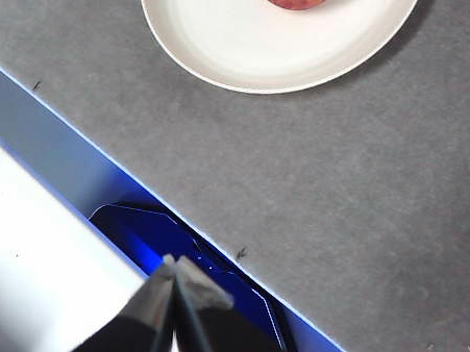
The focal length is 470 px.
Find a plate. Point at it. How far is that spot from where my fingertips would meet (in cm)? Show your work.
Where the fingertips would meet: pixel (175, 272), depth ≈ 13.4 cm
Plate: pixel (238, 42), depth ≈ 35.9 cm
Ahead = object depth − fingertip depth = 35.9 − 13.4 = 22.5 cm
Right of the fingertips ≈ 4.7 cm
Down from the fingertips ≈ -13.3 cm
Distance = √(ahead² + right² + down²) = √(22.5² + 4.7² + (-13.3)²) = 26.6 cm
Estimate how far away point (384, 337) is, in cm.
30.0
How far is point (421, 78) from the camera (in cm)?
32.2
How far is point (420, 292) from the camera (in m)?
0.30
